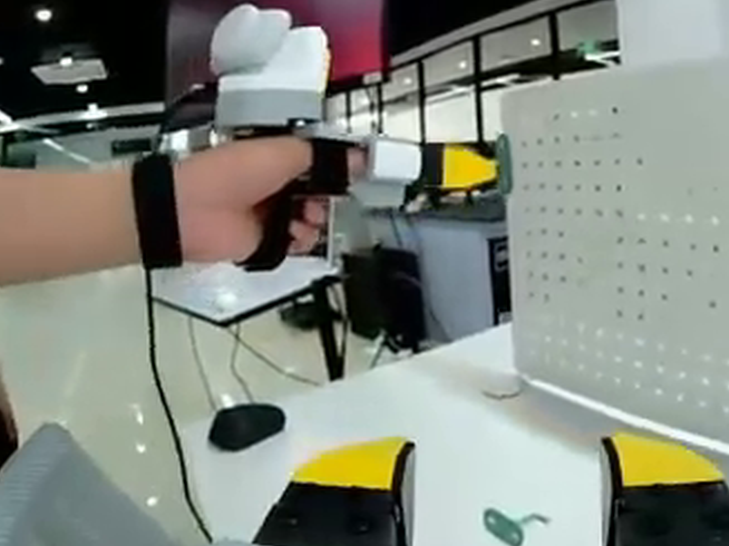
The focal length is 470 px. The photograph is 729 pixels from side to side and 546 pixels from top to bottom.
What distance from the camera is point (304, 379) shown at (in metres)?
2.479

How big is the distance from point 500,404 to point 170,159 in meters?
0.463

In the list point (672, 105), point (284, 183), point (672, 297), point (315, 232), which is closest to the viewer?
point (284, 183)

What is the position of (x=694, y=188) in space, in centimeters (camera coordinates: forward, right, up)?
(32.5, 27.8, 7.0)

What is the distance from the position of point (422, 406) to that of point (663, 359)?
0.964 ft

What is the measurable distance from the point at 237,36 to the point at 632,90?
0.344 metres

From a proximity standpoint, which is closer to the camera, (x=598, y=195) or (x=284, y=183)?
(x=284, y=183)

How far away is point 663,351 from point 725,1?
2.698m

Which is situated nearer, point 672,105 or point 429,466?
point 672,105

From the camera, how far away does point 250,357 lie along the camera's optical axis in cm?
287.6

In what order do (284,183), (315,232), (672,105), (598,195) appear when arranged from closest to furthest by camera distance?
(284,183), (315,232), (672,105), (598,195)

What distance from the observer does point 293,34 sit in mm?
252

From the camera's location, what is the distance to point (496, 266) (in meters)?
2.365

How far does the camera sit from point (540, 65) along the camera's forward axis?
3.803 meters

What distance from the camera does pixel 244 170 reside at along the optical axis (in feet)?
0.815

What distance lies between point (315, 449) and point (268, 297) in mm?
316

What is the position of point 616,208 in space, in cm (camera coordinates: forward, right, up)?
(40.6, 24.2, 6.1)

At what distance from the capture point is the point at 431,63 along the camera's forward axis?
4998 millimetres

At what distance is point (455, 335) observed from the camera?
8.567ft

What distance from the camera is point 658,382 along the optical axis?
0.398m

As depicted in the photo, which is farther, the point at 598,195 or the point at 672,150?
the point at 598,195

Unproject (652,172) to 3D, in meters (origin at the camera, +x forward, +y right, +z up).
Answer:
(0.360, 0.256, 0.089)

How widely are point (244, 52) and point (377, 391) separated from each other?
0.486m
